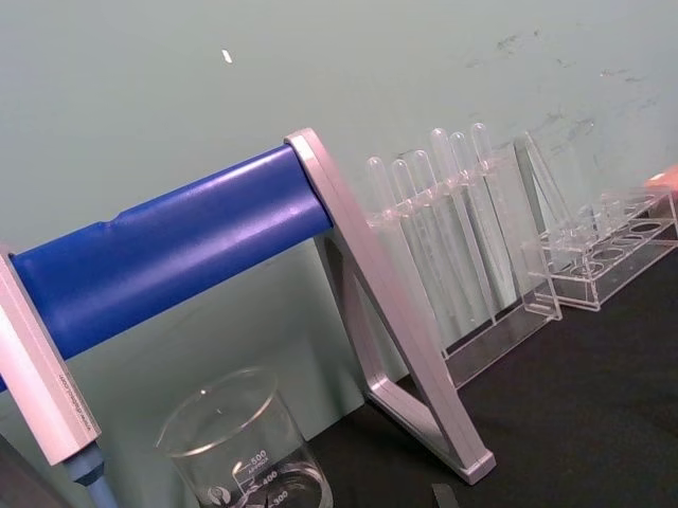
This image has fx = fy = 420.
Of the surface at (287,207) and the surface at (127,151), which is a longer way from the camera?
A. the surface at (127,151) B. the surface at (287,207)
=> A
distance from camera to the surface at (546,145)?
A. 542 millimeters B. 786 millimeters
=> A
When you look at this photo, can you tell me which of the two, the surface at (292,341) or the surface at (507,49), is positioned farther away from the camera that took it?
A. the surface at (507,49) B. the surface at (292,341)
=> A
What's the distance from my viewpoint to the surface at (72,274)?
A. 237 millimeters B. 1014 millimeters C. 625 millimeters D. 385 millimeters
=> A
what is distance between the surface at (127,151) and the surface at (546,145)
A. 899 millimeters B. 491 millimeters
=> B
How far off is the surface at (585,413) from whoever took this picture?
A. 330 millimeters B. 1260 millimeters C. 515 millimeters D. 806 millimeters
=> A
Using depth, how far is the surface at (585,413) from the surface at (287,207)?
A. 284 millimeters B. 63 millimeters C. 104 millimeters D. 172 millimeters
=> A
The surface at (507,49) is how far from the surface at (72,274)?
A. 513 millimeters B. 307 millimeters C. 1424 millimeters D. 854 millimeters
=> A
